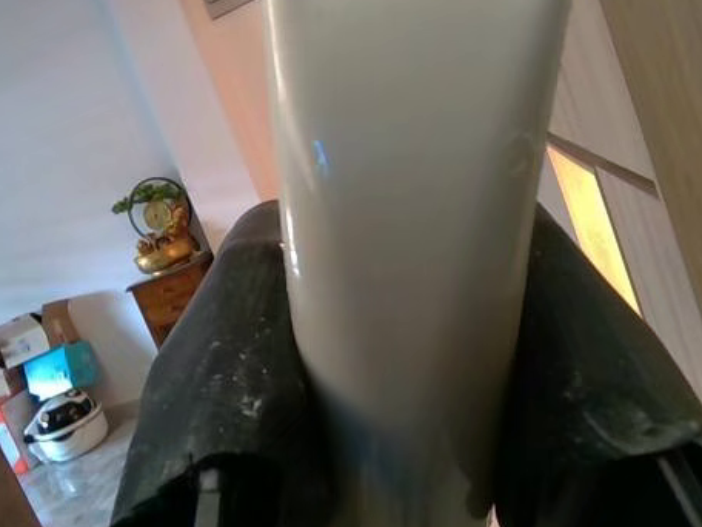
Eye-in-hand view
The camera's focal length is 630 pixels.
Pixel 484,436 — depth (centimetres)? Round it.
It's 6 centimetres away.
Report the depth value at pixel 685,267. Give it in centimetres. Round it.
The depth is 81 centimetres.
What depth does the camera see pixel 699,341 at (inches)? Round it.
Roughly 34 inches from the viewpoint.
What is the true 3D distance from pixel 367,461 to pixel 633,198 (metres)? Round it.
~0.99 metres
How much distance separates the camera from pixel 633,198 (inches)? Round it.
The camera is 37 inches from pixel 633,198.
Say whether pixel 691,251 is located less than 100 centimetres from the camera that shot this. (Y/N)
Y
